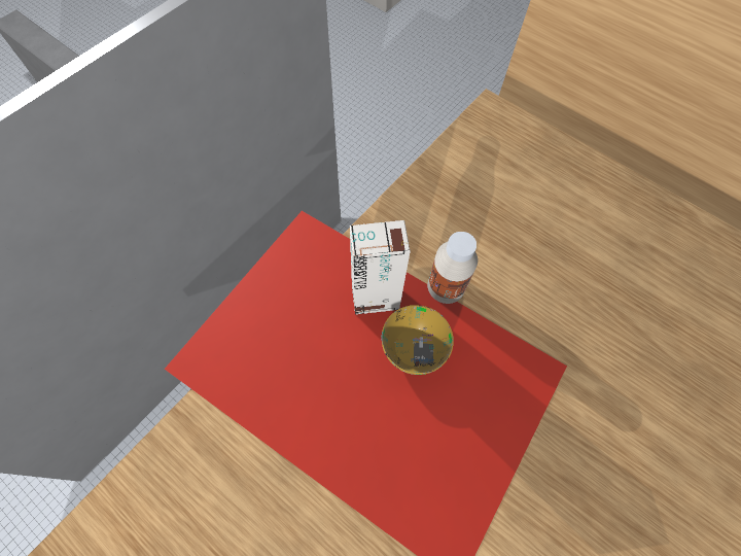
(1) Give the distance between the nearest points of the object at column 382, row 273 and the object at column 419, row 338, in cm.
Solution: 1.1
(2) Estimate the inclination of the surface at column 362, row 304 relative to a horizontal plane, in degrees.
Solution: 90
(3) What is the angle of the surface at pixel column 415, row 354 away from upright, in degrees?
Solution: 90
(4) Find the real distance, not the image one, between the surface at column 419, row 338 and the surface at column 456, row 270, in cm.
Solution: 10.0
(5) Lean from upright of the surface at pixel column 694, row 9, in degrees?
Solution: 0
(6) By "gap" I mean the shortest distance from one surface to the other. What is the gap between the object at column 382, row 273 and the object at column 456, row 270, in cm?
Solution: 4.0
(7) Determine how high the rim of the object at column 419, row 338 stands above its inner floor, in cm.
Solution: 3.2
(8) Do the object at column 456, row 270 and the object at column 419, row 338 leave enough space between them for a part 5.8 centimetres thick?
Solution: No.
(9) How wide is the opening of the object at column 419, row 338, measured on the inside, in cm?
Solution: 7.8
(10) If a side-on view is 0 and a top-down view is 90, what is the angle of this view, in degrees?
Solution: 64
